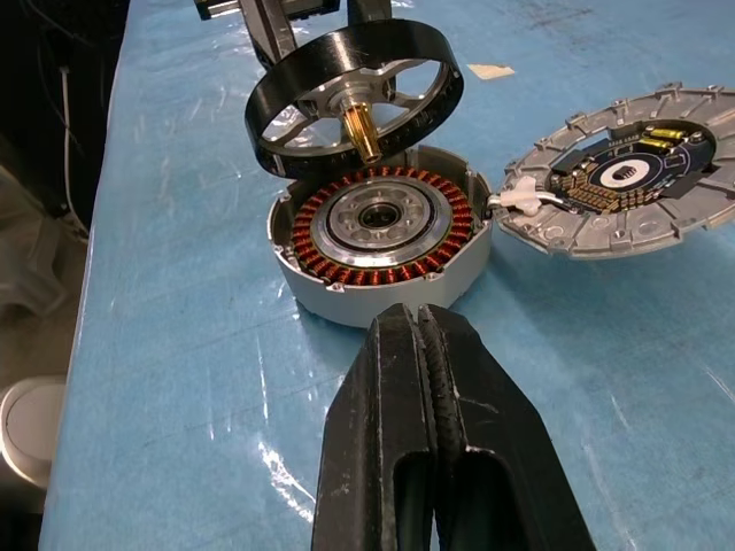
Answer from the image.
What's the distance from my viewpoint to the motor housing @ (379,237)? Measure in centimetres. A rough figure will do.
Approximately 19 centimetres.

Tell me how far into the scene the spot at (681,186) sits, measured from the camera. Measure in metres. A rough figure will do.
Approximately 0.14 metres.

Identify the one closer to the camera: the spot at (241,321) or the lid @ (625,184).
The lid @ (625,184).

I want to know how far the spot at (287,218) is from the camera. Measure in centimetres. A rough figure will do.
Approximately 20 centimetres.

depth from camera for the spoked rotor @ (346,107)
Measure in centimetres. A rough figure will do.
Approximately 17 centimetres.

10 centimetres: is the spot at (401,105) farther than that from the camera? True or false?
True.

